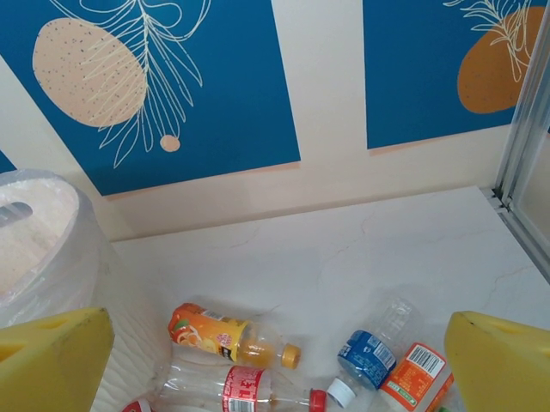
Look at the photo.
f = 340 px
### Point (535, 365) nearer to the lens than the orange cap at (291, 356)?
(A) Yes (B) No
A

